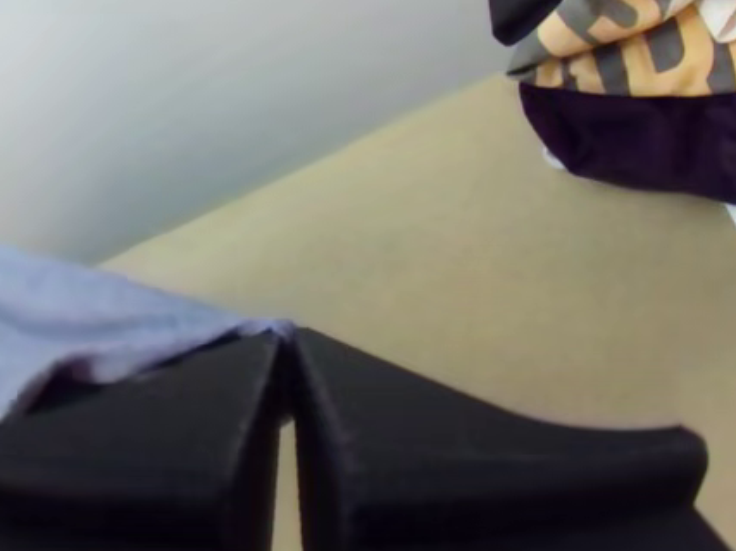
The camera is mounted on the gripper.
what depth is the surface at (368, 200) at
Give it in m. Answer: The surface at (368, 200) is at a depth of 0.453m.
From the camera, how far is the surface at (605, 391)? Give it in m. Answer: The distance from the camera to the surface at (605, 391) is 0.254m.
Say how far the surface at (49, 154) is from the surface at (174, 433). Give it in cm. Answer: The distance of the surface at (49, 154) from the surface at (174, 433) is about 77.7cm.
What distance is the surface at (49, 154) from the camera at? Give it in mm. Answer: The surface at (49, 154) appears at a camera distance of 695mm.
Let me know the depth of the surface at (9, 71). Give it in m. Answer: The surface at (9, 71) sits 0.604m from the camera.
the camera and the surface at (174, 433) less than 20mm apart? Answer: No
